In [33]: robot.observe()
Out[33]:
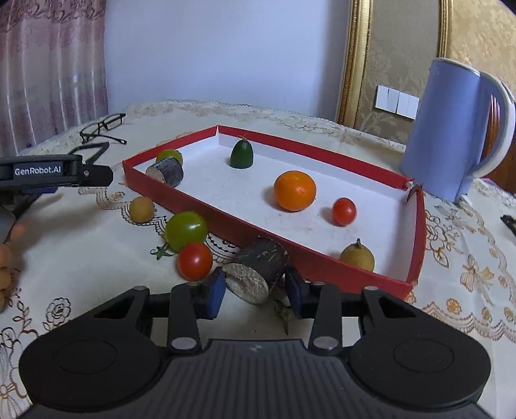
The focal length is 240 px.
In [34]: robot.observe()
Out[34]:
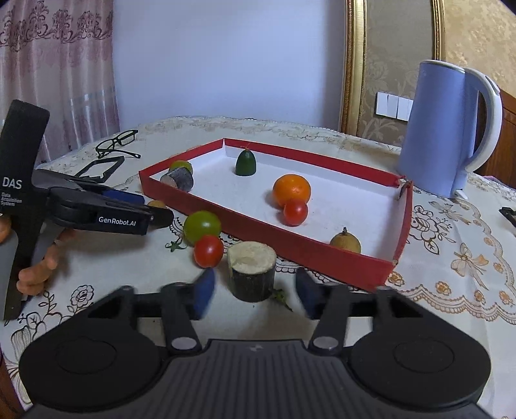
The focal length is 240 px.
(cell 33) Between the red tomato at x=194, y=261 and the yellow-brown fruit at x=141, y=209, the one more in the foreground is the red tomato.
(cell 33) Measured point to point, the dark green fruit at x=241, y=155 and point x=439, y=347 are 29.4 centimeters apart.
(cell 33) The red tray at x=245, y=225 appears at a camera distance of 17.4 centimeters.
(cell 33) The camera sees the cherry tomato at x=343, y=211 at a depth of 21.8 centimeters.
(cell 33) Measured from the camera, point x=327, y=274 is 15.7 centimeters away.
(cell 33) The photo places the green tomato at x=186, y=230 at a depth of 17.8 centimeters.
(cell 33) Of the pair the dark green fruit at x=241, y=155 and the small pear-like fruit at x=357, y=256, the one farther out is the dark green fruit.
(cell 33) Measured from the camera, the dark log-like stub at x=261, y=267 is 14.6 centimeters away.
